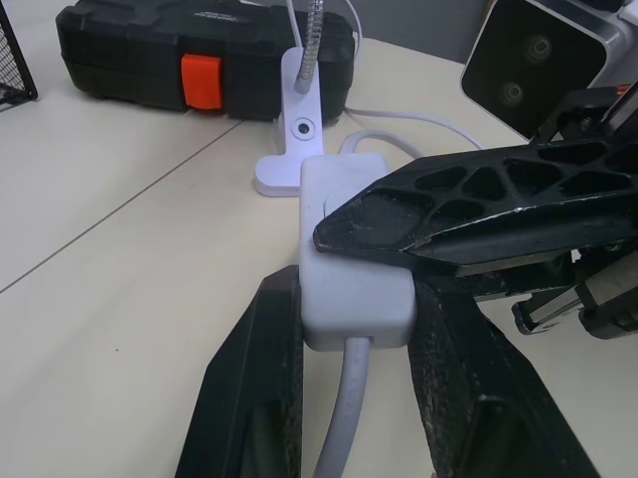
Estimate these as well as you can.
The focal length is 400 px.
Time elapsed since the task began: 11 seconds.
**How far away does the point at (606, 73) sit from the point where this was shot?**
The estimated depth of the point at (606, 73) from the camera is 0.118 m.

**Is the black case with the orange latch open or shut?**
It is shut.

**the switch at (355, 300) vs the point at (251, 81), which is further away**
For the switch at (355, 300) versus the point at (251, 81), the deeper object is the point at (251, 81).

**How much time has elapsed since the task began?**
Eleven (11) seconds have elapsed since the task began.

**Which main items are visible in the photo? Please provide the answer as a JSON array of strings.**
["white switch on a cord", "black case with an orange latch", "white clip with a flexible metal neck", "black gripper fingers", "black mesh object", "white cables"]

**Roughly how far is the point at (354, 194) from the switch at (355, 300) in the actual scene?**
Taking depth into account, the point at (354, 194) and the switch at (355, 300) are 0.025 m apart.

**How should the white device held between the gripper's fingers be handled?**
It should be held steadily by its casing, without pulling on the attached cord.

